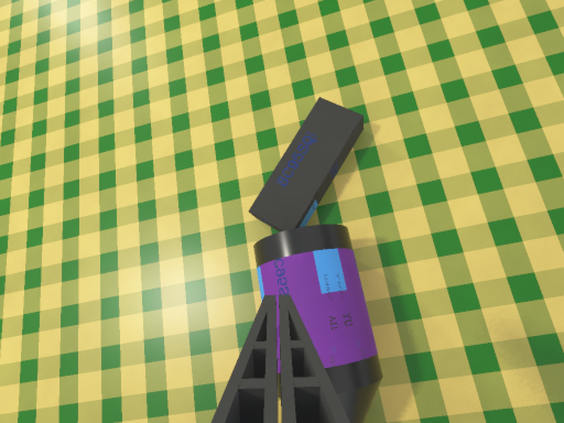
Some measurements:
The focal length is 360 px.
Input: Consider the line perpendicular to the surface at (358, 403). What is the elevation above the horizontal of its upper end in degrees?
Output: 38 deg.
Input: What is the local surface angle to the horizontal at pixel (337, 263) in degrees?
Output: 43 deg.
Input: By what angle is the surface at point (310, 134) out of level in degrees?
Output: 0 deg.
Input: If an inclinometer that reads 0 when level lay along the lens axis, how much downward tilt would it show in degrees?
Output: 70 deg.
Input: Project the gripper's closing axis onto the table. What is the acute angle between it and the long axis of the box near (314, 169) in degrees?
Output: 57 deg.
